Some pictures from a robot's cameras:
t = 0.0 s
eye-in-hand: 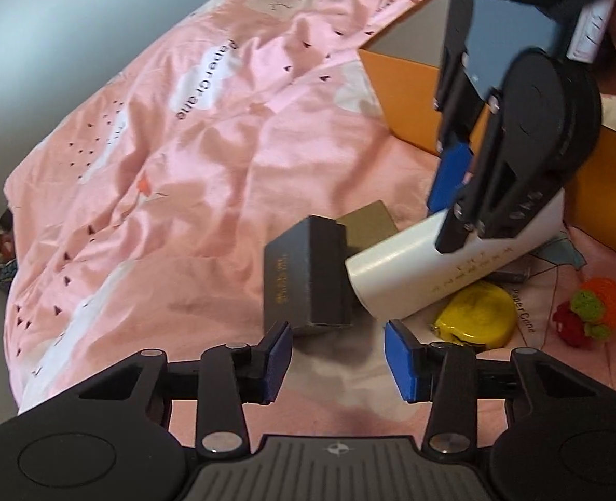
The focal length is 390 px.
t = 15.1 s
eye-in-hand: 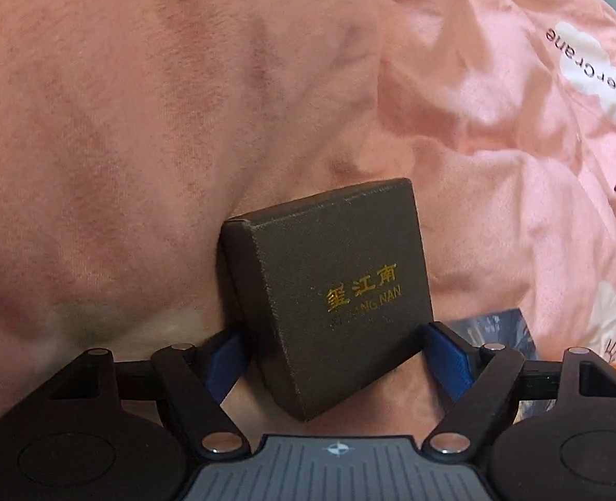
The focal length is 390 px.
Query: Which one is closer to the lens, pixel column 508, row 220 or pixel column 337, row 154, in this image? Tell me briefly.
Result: That would be pixel column 337, row 154.
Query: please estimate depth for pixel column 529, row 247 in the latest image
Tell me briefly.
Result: It's roughly 19.2 cm from the lens.
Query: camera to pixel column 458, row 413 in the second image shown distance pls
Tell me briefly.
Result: It's 6.9 cm away.
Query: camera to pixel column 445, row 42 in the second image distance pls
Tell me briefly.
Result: I'd say 18.4 cm.
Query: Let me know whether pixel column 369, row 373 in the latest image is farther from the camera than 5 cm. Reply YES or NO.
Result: YES
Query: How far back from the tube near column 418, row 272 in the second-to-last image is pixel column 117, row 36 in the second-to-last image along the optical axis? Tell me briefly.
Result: It's 92.6 cm deeper.
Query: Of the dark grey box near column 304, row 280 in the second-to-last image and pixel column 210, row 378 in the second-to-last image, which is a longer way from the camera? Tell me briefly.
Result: It's the dark grey box near column 304, row 280 in the second-to-last image.
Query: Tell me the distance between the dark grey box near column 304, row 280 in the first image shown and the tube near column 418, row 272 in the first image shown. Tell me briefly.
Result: 6.5 cm or so.
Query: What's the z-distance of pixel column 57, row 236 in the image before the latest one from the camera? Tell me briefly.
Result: Close to 56.0 cm.
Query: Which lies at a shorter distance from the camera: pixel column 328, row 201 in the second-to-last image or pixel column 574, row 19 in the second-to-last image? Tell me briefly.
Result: Pixel column 574, row 19 in the second-to-last image is nearer the lens.
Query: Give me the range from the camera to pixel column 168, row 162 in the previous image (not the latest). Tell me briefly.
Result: It's roughly 49.8 cm from the lens.
